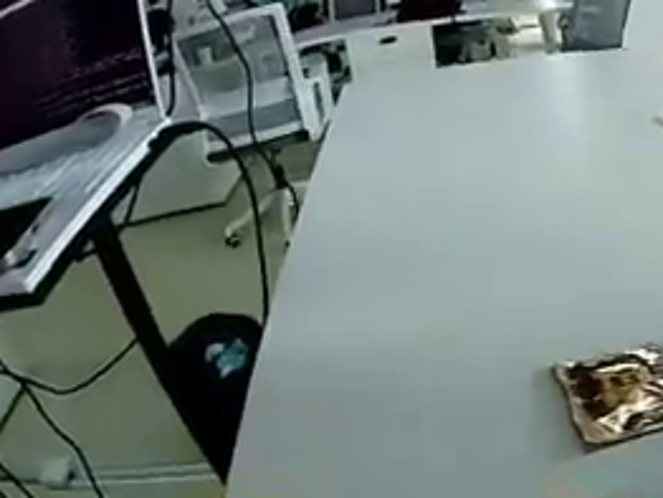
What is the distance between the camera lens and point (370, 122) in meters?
0.812

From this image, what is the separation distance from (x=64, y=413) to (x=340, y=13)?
318.5 cm

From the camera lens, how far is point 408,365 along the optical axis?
1.012ft

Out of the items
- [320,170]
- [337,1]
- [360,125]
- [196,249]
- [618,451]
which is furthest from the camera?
[337,1]

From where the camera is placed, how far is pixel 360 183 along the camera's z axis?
0.584m

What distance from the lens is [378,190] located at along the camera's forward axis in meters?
0.556

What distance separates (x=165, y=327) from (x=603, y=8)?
2.227 m

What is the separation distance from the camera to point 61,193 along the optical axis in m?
0.334

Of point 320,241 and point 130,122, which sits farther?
point 320,241

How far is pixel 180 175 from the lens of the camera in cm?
268.4

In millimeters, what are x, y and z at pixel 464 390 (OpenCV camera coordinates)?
(71, 78, 279)

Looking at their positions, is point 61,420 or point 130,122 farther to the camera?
point 61,420

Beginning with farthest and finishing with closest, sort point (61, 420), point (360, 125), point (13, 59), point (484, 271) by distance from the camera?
point (61, 420), point (360, 125), point (13, 59), point (484, 271)

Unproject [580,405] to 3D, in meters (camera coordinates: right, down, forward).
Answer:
(0.125, 0.080, 0.241)

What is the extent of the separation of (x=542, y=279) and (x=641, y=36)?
2.895 m

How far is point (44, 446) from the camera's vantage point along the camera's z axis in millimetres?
1470

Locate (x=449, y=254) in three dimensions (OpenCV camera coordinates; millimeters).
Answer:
(91, 4, 410)

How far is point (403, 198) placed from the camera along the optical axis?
52.2cm

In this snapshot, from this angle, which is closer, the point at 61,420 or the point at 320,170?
the point at 320,170

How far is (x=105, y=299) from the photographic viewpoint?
2226 millimetres

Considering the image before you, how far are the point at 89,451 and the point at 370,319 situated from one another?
1406mm

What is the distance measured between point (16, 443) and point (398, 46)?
7.472 feet

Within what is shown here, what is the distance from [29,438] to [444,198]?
1.680m
